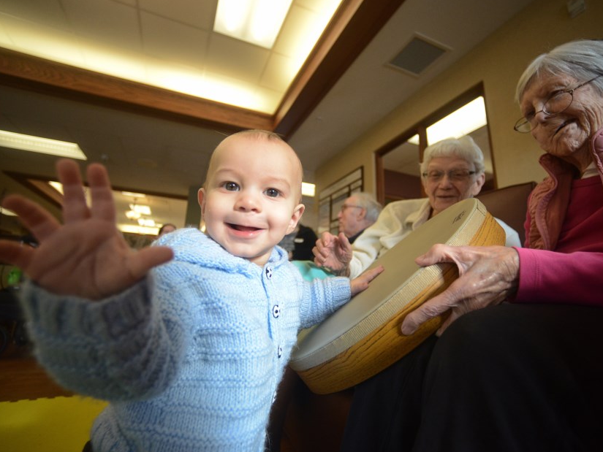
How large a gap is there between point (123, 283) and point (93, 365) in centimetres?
11

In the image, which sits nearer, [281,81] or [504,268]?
[504,268]

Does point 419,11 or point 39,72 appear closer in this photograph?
point 419,11

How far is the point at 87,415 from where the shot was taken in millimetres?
1699

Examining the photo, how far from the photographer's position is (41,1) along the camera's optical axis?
111 inches

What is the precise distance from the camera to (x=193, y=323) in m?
0.53

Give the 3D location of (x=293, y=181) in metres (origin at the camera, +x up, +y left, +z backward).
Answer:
(0.12, 0.02, -0.77)

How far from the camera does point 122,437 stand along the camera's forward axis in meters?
0.56

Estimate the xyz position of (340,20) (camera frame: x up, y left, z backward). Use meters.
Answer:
(1.80, -0.34, -2.51)

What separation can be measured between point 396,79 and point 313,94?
94 centimetres

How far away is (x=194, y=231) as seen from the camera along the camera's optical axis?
26.3 inches

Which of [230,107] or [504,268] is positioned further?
[230,107]

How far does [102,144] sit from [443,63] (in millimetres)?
5428

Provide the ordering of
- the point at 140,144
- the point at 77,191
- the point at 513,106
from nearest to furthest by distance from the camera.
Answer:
the point at 77,191
the point at 513,106
the point at 140,144

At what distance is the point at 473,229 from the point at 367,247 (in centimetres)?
112

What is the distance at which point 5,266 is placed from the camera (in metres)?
5.73

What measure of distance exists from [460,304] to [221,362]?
1.75ft

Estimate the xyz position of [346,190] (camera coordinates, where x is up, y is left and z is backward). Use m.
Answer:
(0.57, -0.74, -4.67)

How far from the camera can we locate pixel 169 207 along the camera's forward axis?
32.2ft

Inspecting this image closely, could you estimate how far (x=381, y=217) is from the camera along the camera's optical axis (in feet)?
6.69

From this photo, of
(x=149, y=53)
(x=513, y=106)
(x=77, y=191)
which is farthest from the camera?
(x=149, y=53)

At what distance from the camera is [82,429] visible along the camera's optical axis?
152 centimetres

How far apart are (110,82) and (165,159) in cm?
208
